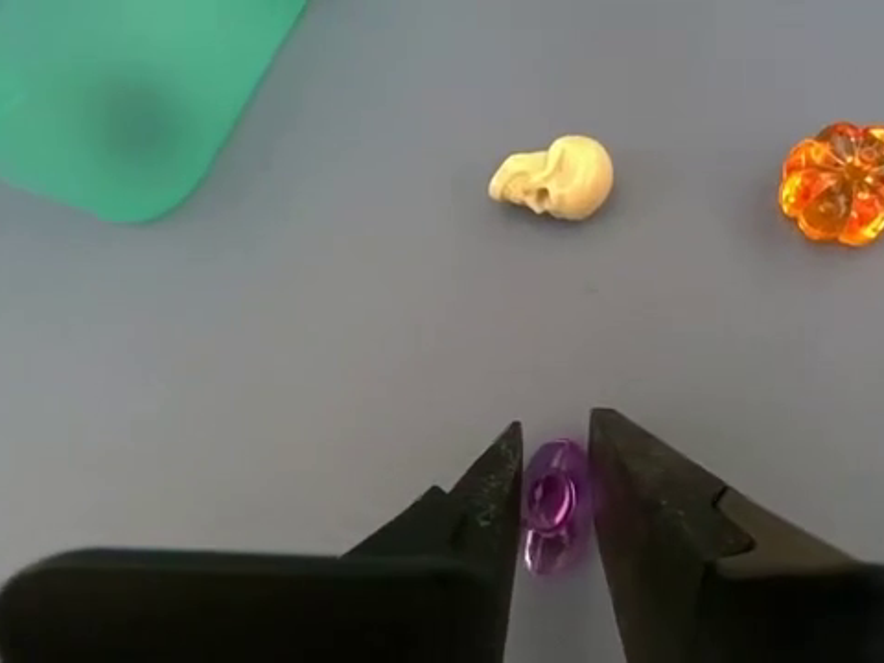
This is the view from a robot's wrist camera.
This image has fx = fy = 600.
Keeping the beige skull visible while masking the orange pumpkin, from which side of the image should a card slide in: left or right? right
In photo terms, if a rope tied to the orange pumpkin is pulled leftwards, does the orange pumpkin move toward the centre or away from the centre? toward the centre
